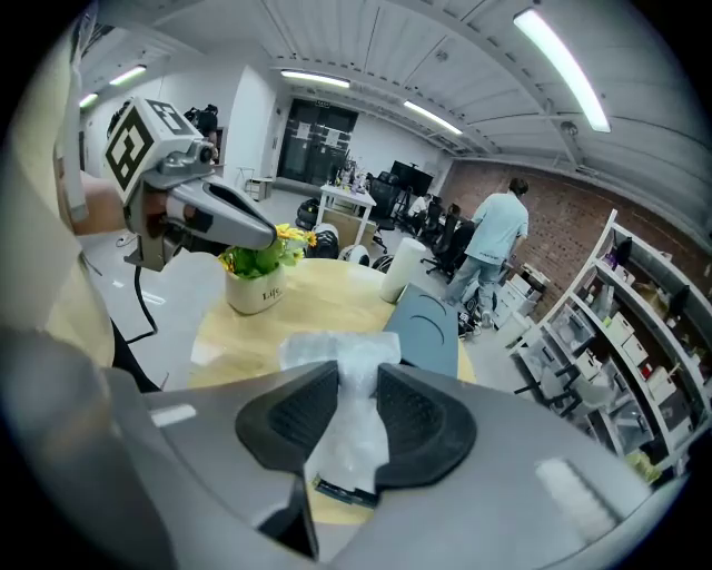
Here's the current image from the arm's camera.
| point (249, 202) distance to camera | 156 millimetres |
| lens-to-box seen at (429, 323) distance | 332 millimetres |
| spatial distance point (356, 136) to point (258, 325) | 5241 millimetres |
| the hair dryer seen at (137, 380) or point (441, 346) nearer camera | not in view |
